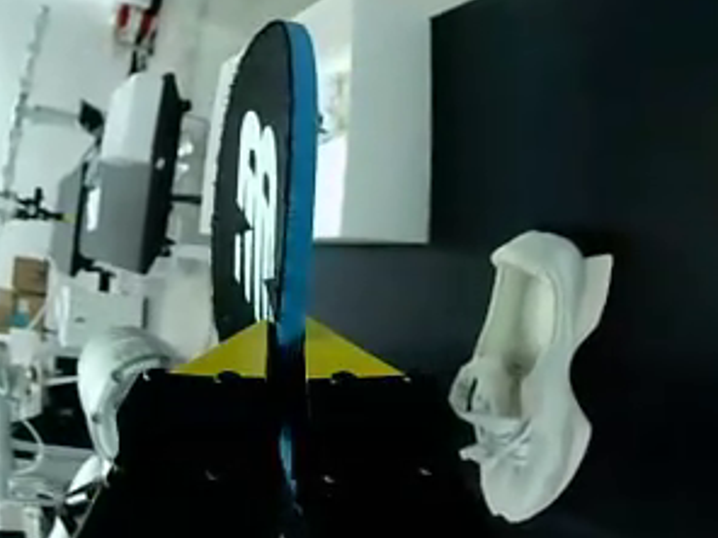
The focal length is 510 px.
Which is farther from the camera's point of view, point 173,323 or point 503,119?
point 173,323

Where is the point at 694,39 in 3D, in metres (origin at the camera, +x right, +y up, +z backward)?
(0.324, 0.184, -0.371)

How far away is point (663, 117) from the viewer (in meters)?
0.41

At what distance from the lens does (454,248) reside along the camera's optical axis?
1.976 feet

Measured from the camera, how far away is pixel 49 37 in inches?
145.88

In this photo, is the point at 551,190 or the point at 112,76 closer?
the point at 551,190

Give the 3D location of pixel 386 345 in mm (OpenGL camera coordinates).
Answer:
(38, -103, -681)

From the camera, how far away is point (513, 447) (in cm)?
42.2

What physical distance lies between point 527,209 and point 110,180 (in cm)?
192.4

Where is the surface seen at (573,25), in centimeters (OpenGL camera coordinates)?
(24.0, 24.4, -47.3)

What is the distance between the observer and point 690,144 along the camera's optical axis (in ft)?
1.27

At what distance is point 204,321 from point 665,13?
2.94 m

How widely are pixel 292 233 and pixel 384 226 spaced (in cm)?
48.0

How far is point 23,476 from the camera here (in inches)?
66.93

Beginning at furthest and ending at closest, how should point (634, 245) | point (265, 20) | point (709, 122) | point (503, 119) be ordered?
point (265, 20)
point (503, 119)
point (634, 245)
point (709, 122)

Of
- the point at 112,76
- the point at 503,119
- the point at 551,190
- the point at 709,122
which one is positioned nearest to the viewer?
the point at 709,122

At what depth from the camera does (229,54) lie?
9.841ft

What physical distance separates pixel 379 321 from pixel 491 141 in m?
0.28

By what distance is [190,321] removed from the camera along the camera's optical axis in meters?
3.17

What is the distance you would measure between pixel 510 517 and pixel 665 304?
0.805 ft

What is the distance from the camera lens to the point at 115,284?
3.73m

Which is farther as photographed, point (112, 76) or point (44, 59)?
point (112, 76)

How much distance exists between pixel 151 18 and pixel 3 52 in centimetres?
154.7
